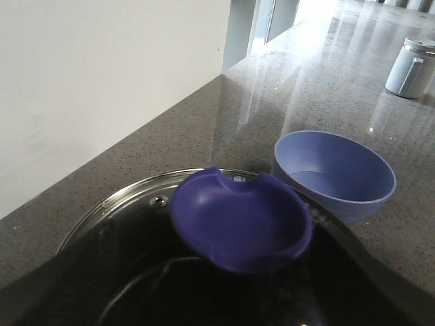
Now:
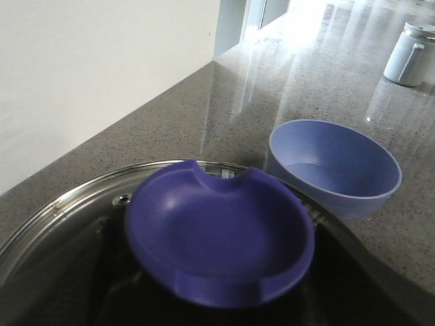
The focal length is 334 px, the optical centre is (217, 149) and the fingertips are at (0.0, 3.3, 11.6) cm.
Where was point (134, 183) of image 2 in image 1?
[165, 187]
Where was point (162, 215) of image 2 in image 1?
[195, 209]
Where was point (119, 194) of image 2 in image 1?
[154, 196]
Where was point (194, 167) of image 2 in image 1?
[217, 173]
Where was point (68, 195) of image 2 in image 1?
[113, 197]
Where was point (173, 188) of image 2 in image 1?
[202, 189]
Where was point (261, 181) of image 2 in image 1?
[270, 183]
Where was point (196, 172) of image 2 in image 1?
[219, 176]
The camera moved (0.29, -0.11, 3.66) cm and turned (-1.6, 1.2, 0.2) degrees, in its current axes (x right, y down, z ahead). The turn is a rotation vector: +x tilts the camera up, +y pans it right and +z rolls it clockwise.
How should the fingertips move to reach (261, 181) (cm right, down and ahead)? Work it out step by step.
In image 1: (270, 183)
Lens distortion: small
Corrected for the turn = (270, 183) rotated by (1.6, -1.2, -0.2) degrees = (263, 173)
Shift in y = 173 - 181 = -8 px, too small to triangulate
Depth by eye ~ 12.2 cm
Right of the camera = (x - centre x) * depth / focal length = (261 - 217) * 12.2 / 334 = 1.6 cm
Down from the camera = (y - centre y) * depth / focal length = (181 - 149) * 12.2 / 334 = 1.2 cm
From the fingertips = (right, down, depth) - fingertips = (1.6, 1.2, 12.2) - (0.0, 3.3, 11.6) = (1.6, -2.1, 0.6) cm
Would the fingertips close on that exact spot? no
